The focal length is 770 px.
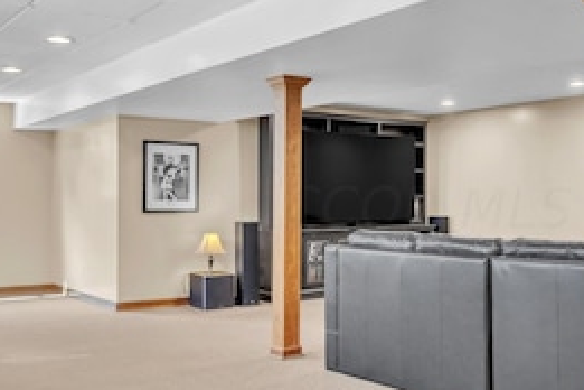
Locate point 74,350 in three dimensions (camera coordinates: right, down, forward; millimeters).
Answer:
(-1751, 1296, 6834)

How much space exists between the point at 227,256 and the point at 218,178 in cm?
99

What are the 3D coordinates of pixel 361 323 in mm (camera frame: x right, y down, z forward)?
(492, 892, 5348)

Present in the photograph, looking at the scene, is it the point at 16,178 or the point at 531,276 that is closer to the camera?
the point at 531,276

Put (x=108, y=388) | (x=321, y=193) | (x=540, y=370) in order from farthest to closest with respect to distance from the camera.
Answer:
1. (x=321, y=193)
2. (x=108, y=388)
3. (x=540, y=370)

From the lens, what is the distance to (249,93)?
292 inches

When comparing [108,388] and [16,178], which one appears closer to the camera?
[108,388]

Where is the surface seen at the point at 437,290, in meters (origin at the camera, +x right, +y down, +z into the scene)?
(0.90, 0.59, 4.69)

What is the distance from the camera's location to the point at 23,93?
10.1 metres

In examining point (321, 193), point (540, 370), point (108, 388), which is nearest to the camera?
point (540, 370)

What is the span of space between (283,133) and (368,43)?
1.43m

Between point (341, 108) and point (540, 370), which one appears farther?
point (341, 108)

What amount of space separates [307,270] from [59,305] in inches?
116

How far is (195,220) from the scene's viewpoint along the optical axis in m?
9.85

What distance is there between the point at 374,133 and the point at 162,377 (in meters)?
5.80

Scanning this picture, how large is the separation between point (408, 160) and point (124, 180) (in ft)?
12.6

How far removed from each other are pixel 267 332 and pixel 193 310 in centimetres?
198

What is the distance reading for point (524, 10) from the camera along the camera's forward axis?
13.5 ft

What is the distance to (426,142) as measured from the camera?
1111cm

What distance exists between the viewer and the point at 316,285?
9.97 metres

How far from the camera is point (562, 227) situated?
9.00 metres

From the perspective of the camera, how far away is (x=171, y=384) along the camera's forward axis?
5.44 metres

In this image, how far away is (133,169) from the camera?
372 inches
